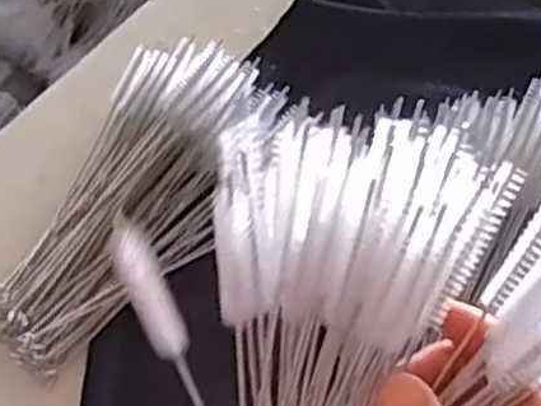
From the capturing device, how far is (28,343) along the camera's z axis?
0.490 metres

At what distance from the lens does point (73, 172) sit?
0.557 metres

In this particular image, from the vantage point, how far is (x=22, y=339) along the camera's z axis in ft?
1.606

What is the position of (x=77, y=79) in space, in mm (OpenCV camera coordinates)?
(-126, -81, 593)

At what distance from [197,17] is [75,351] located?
0.251m

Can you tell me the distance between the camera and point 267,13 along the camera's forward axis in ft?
2.054

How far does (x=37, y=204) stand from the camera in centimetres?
54.7

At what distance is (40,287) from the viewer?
50.5cm

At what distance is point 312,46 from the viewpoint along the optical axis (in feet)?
1.983

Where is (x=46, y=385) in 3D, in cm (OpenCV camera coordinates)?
(-12.1, 9.9, 49.4)

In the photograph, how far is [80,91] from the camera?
0.584m

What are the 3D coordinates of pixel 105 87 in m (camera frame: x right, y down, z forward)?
(-0.106, -0.075, 0.583)

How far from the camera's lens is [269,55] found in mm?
602
